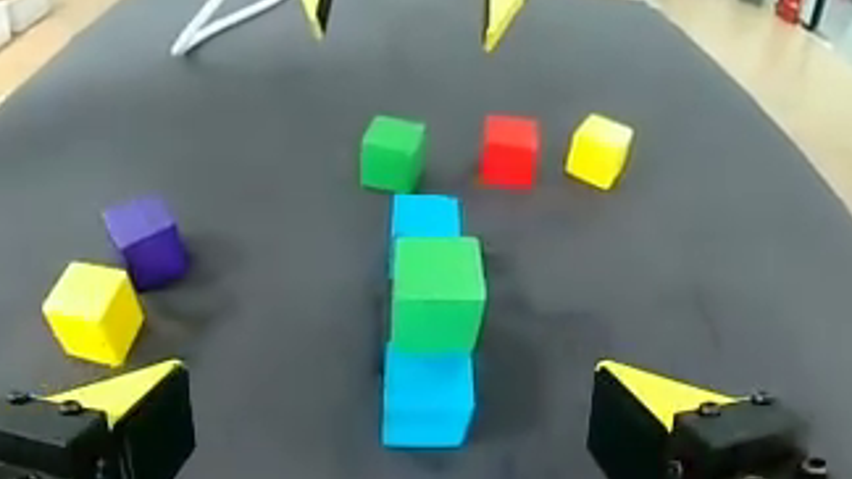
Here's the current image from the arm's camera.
### What's the camera's distance to the red cube at (508, 135)? Reply in plain English.
The range from the camera to the red cube at (508, 135) is 0.316 m.

### What distance is there between the green cube at (437, 301) and the yellow cube at (93, 311)? Reply in plain English.
The straight-line distance between the green cube at (437, 301) and the yellow cube at (93, 311) is 0.134 m.

### Width of the green cube at (437, 301) please. Reply in plain English.
To fit around the green cube at (437, 301), the fingers should spread 0.029 m.

